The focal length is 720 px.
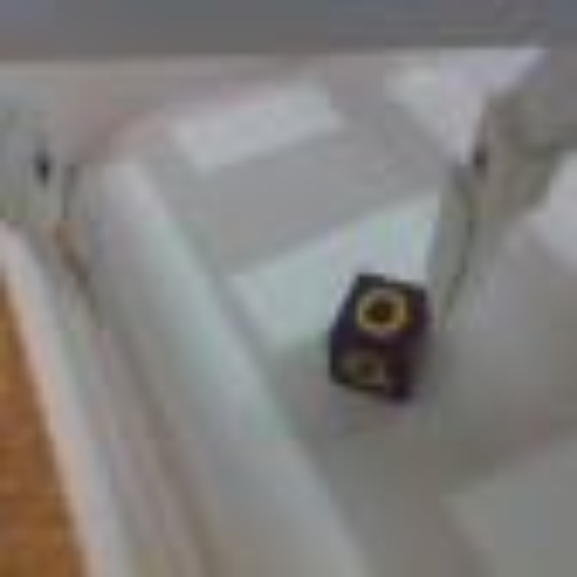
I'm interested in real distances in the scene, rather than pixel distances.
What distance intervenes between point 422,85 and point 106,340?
0.253 meters

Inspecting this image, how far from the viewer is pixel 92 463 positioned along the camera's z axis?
0.187 metres

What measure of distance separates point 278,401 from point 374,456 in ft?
0.155

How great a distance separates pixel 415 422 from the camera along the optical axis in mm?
301

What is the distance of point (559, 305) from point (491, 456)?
8.8 cm

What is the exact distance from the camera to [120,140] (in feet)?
1.402

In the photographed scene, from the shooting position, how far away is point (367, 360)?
290mm

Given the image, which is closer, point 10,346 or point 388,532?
point 388,532

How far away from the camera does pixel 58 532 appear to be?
27.9cm

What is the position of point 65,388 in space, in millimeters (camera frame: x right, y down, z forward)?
(-64, 28, 203)

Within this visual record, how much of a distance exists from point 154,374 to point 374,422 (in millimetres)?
99

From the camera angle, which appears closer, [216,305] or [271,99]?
[216,305]

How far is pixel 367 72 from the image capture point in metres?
0.463

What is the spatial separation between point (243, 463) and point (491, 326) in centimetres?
12.9

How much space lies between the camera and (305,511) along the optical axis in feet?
0.912

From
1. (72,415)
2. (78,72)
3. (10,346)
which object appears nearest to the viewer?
(72,415)

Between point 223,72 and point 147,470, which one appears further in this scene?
point 223,72

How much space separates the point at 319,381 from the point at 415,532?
7.6 cm

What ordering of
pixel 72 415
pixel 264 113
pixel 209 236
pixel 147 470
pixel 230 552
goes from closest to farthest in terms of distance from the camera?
pixel 72 415 → pixel 230 552 → pixel 147 470 → pixel 209 236 → pixel 264 113

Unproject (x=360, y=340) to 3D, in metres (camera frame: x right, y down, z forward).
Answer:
(0.026, 0.020, 0.288)

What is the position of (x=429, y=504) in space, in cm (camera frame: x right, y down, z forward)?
(5.1, 8.3, 27.8)

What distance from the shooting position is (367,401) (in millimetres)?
308

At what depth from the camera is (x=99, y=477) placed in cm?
18.5
